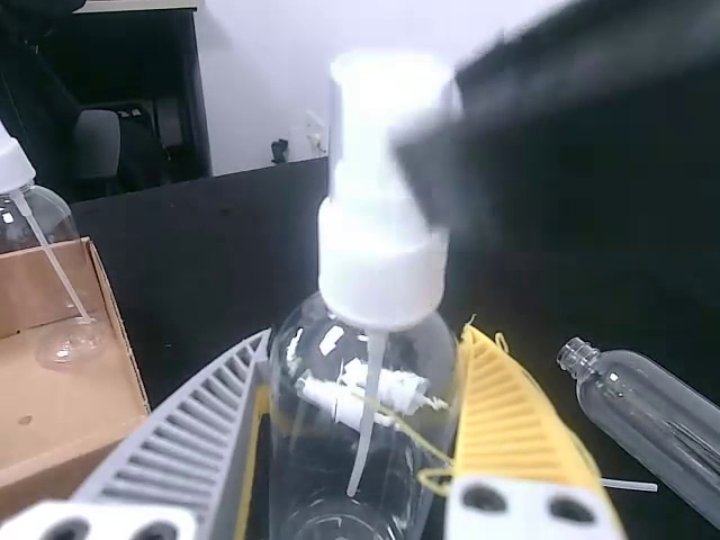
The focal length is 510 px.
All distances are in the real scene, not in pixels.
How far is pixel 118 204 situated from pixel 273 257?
0.568ft

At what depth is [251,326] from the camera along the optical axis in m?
0.332

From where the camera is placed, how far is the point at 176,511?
7.2cm

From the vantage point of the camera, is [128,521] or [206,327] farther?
[206,327]

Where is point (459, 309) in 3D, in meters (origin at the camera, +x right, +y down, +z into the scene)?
(0.078, 0.032, 0.353)

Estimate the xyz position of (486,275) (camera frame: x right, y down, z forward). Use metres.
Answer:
(0.106, 0.009, 0.389)

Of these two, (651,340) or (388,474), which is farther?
(651,340)

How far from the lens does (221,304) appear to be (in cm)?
35.1

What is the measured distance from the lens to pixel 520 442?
0.289 feet

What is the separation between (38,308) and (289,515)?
0.759 ft

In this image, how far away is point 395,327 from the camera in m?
0.095

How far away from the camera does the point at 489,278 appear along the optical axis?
1.267 ft

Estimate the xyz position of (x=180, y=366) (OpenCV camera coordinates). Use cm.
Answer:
(-9.8, 6.1, 30.2)

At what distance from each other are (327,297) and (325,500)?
4.7 cm

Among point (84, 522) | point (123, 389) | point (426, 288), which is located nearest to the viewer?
point (84, 522)

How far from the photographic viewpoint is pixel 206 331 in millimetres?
328

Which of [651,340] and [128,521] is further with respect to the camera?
[651,340]

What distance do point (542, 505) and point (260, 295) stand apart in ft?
0.991

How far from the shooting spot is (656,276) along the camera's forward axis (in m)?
0.395

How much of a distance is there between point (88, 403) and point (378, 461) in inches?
8.95

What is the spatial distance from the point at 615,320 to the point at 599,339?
0.093 ft

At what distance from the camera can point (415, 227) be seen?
0.085 meters

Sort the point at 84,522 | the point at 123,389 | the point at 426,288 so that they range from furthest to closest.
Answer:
the point at 123,389
the point at 426,288
the point at 84,522
